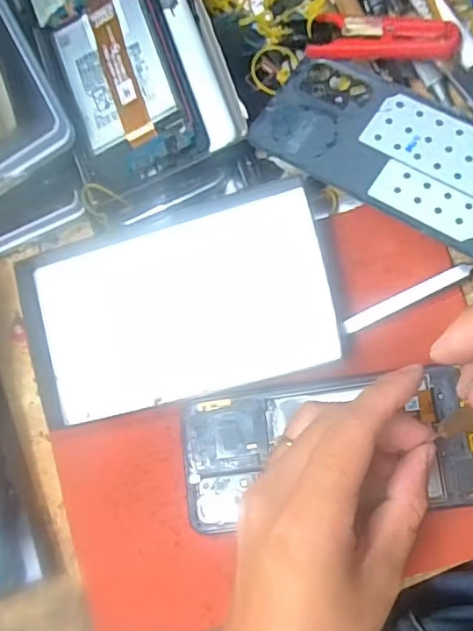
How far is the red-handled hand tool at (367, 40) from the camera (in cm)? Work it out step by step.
Edge pixels: (306, 45), (460, 51)
True size parallel to the image plane ≈ 8.3 cm
Size in the image = √((460 - 306)² + (51 - 45)²) = 154 px
Focal length ≈ 570 px
Depth = focal length × true size / size in the image = 570 × 8.3 / 154 = 30.7 cm
